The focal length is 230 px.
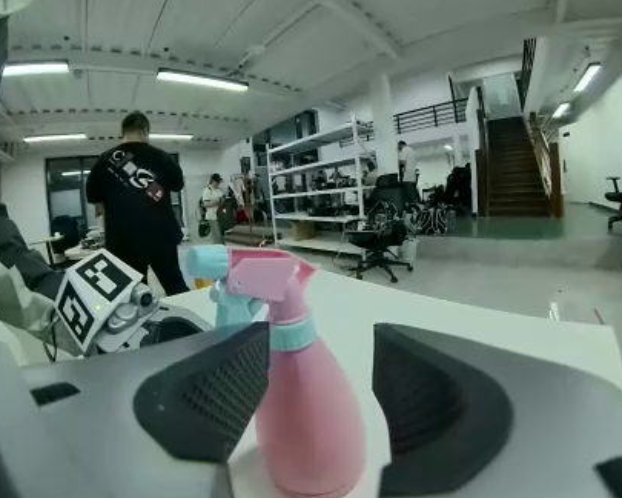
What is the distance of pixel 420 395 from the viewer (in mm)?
78

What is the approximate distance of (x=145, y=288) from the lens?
0.774 ft

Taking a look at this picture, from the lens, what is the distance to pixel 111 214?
1.03 meters

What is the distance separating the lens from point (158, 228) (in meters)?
1.20

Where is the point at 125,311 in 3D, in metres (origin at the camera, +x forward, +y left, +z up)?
(0.207, 0.193, -0.071)

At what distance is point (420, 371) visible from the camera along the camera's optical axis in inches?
2.98

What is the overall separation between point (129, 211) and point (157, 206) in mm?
155

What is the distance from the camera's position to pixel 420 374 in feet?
0.25

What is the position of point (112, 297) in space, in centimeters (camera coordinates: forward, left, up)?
(20.1, 20.5, -5.7)

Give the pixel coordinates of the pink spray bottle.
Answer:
[304,420]

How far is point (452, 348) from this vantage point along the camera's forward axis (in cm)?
7.2

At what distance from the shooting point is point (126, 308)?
21.1 cm

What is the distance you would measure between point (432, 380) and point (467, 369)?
0.048ft
